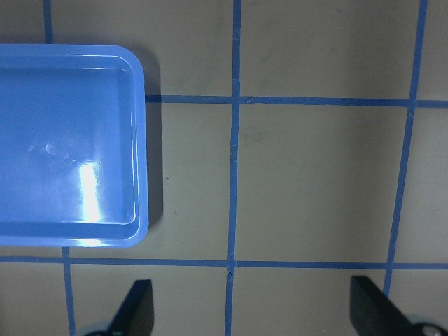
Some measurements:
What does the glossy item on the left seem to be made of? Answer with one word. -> Plastic
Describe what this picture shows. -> A shiny blue tray lies at the left on beige tiles separated by blue lines, with dark gripper tips visible at the bottom edge.
Determine, in the wrist camera frame, whether the TCP must shift up or down to point straight at the tray seen at (62, 140). Format: JSON -> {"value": "up"}
Where is the tray seen at (62, 140) left-right relative to the gripper fingers, and how far (inches)? A rough figure will do. Format: JSON Use signs: + is right. -> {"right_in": -9}
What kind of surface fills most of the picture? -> A tiled surface with blue lines
